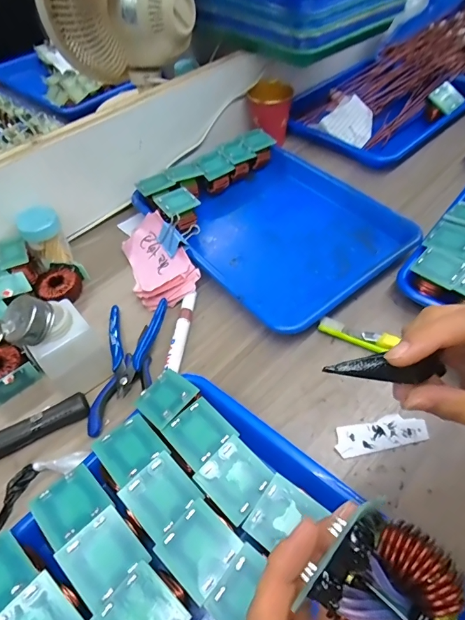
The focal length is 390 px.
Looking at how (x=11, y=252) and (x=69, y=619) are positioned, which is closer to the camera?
(x=69, y=619)

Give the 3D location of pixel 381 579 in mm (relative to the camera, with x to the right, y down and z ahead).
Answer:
(51, 93, 134)

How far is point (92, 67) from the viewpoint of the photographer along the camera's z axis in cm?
59.8

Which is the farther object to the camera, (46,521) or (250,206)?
(250,206)

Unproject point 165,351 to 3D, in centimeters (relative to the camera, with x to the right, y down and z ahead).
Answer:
(-7.0, 4.3, 40.7)

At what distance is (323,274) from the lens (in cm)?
47.6

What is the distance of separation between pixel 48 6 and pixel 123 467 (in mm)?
615

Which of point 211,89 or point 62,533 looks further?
point 211,89

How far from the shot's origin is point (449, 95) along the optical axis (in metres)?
0.715

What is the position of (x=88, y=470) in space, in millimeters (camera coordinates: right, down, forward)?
(-111, 125, 302)

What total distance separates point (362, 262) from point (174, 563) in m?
0.369

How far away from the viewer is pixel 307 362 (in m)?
0.403

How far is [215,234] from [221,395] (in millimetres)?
258

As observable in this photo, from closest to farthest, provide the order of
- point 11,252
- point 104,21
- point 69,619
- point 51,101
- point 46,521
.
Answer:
point 69,619
point 46,521
point 11,252
point 104,21
point 51,101

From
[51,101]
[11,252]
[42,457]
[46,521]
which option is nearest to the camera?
[46,521]

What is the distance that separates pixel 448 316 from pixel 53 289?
41.0cm

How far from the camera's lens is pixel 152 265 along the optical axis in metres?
0.483

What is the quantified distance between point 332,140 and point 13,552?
0.674m

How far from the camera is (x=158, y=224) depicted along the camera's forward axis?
490mm

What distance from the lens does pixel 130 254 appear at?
0.507m

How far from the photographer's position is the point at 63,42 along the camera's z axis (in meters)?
0.567

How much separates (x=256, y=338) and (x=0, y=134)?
585 millimetres

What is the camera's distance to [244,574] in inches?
9.84
